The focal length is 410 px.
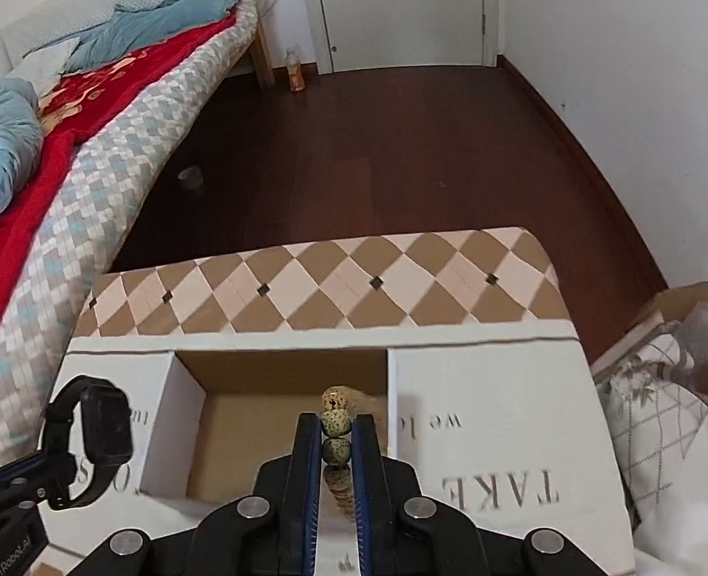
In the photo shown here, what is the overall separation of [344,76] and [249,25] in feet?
2.168

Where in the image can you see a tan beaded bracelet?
(336, 450)

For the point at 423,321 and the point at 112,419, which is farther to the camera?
the point at 423,321

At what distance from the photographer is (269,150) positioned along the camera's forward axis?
149.4 cm

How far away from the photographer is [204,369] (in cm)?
32.8

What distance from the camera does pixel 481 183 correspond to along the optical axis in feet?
4.085

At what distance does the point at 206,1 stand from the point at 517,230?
161.0cm

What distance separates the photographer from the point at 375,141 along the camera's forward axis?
1.455 metres

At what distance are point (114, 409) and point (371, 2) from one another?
6.866 feet

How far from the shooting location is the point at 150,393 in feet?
1.202

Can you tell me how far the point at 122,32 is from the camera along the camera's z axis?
135.9 cm

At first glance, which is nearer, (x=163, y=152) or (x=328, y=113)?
(x=163, y=152)

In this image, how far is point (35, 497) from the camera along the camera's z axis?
0.126 meters

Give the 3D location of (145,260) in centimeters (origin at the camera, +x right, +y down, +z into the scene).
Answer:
(-64.9, -9.6, 117.9)

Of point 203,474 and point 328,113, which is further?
point 328,113

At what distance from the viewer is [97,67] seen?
132.6 cm

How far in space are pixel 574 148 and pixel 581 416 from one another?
4.224 ft

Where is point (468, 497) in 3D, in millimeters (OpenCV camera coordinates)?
(90, 158, 279)
